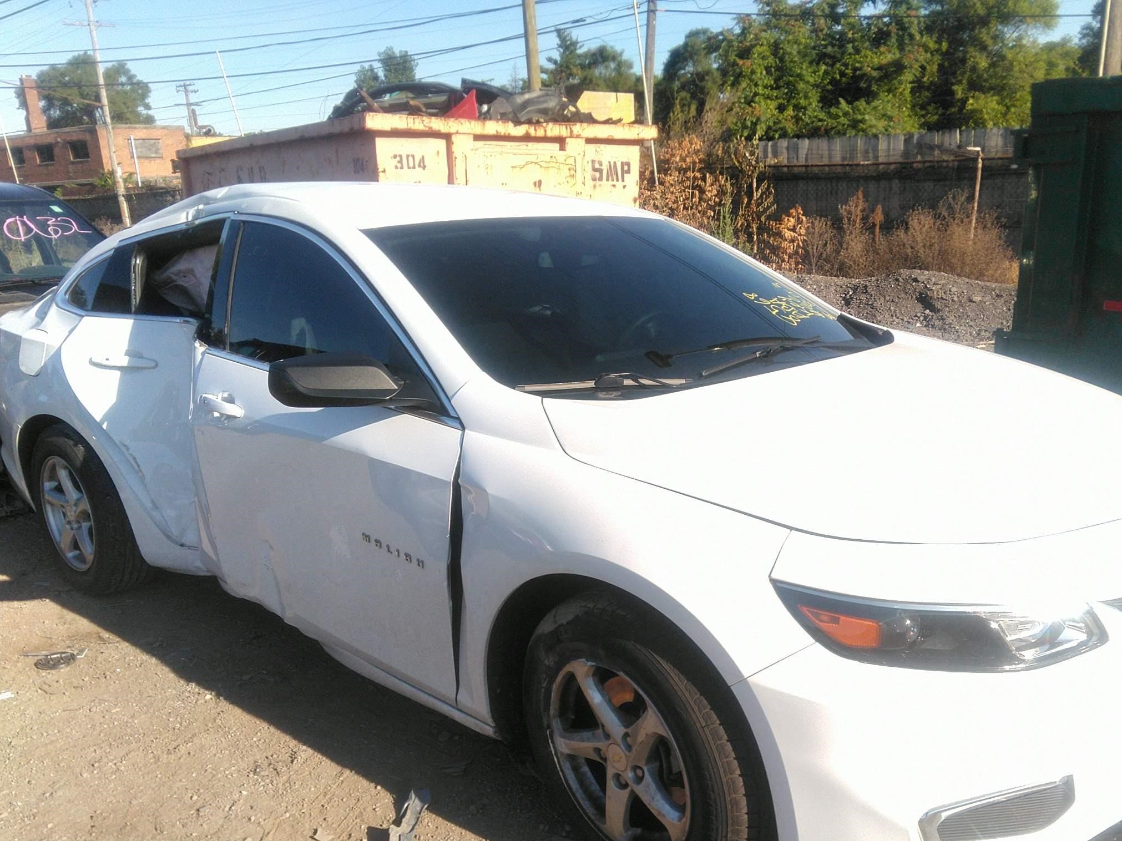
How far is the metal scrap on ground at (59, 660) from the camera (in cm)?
447.3
